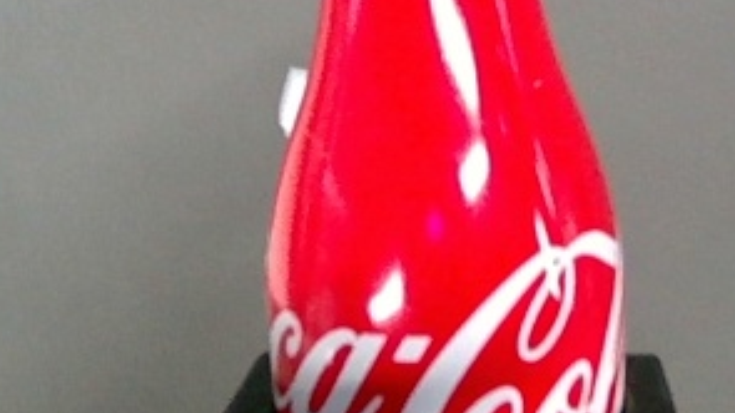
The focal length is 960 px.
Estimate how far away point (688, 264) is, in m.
0.48
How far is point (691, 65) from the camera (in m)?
0.46
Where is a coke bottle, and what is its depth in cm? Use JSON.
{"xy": [442, 245], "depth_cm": 11.6}
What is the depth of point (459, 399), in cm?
11.6
